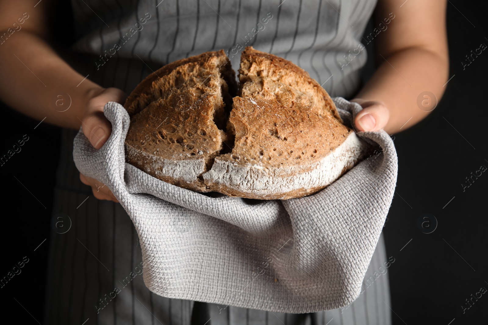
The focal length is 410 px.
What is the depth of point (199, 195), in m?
0.39
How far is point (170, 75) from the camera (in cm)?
42.0
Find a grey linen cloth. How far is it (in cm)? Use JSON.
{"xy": [251, 229], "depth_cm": 40.9}
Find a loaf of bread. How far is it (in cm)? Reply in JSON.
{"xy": [239, 128], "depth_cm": 37.7}
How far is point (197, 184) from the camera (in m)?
0.39
